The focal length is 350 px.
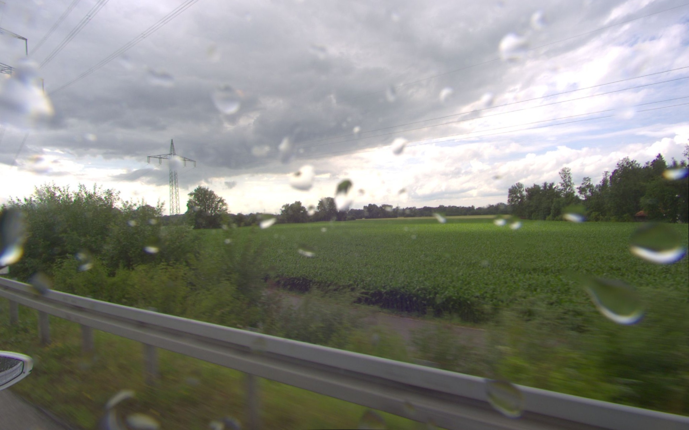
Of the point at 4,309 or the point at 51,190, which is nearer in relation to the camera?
the point at 4,309

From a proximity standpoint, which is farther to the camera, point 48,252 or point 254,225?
point 48,252

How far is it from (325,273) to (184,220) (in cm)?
1447

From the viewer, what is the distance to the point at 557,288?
20643 mm

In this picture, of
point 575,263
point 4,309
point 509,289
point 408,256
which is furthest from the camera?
point 408,256

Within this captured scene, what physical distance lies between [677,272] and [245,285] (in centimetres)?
3068

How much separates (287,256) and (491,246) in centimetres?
2589

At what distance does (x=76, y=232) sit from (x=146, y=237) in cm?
229

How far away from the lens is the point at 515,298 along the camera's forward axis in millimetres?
19675

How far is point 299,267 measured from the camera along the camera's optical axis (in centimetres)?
3231

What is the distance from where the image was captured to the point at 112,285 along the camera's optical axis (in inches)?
407

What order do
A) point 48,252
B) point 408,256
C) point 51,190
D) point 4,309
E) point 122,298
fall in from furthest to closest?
1. point 408,256
2. point 51,190
3. point 48,252
4. point 122,298
5. point 4,309

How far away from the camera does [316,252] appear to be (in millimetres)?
43777

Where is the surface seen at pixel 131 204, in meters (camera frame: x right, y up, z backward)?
(-9.62, 0.77, -15.88)

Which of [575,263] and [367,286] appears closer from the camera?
[367,286]

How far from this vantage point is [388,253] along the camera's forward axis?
4314 centimetres

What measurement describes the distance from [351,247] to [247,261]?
39393 millimetres

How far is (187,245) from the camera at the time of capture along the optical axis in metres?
14.1

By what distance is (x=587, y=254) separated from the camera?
35.1 metres

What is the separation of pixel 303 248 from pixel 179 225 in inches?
1557

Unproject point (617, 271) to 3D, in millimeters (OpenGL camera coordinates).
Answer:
(21213, -3719, -27405)

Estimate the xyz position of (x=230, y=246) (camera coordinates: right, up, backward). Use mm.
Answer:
(-3285, -697, -10162)

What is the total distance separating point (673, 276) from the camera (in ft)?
76.1
